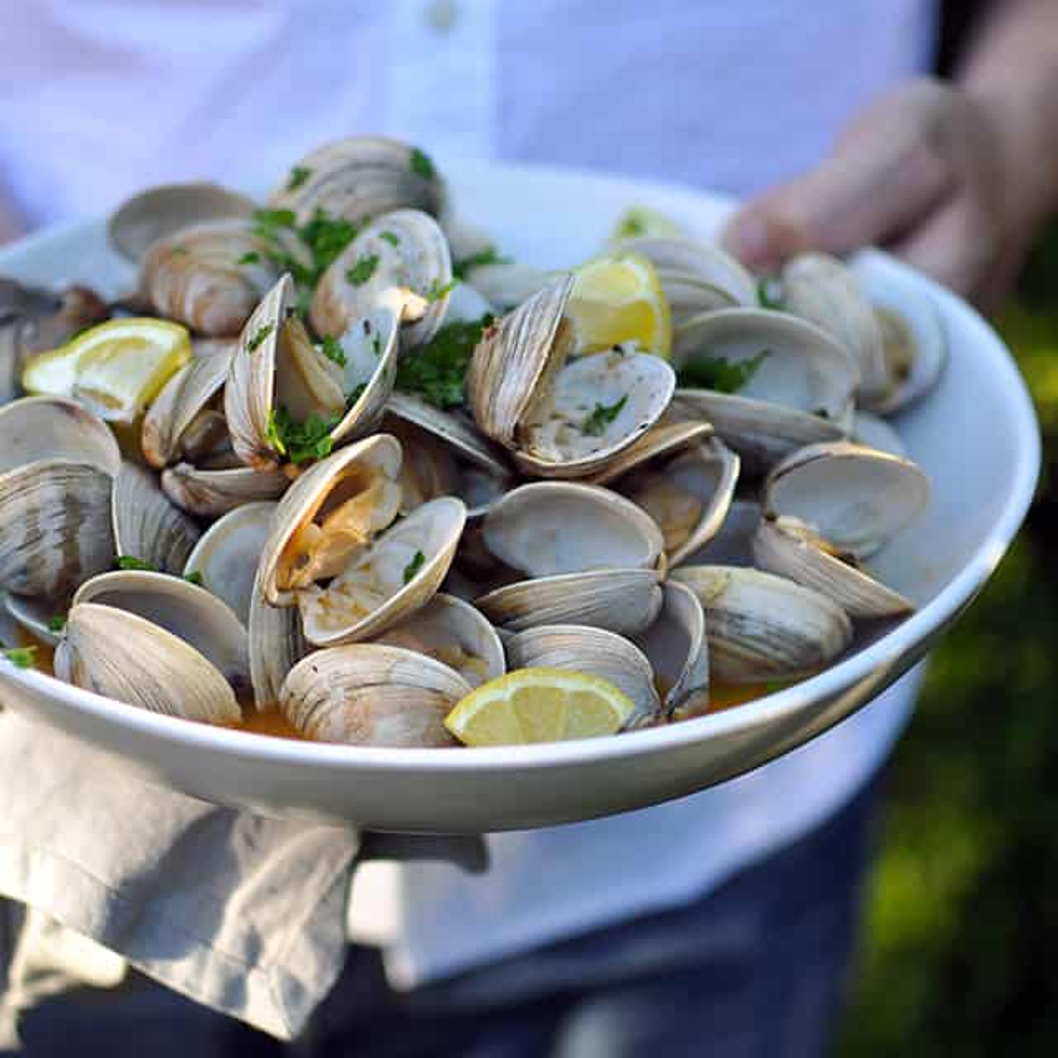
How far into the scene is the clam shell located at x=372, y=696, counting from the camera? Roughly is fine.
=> 62 cm
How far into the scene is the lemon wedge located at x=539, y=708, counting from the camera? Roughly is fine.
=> 61 cm
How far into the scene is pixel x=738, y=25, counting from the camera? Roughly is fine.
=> 89 cm
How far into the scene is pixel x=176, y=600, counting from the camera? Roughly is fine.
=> 65 cm
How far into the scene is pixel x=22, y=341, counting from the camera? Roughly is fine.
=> 74 cm
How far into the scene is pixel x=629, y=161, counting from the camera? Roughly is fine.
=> 92 cm
